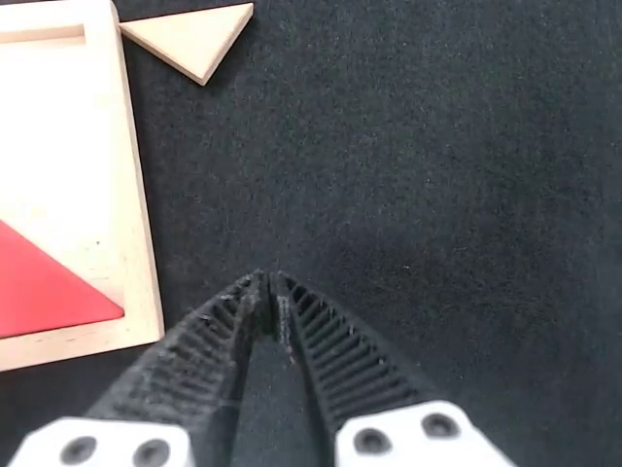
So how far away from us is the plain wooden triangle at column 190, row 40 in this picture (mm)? 164
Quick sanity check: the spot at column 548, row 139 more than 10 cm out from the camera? yes
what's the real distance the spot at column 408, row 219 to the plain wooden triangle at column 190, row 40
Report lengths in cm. 11
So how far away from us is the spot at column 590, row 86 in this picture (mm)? 185
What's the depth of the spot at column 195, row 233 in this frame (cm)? 16
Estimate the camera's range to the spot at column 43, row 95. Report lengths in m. 0.16
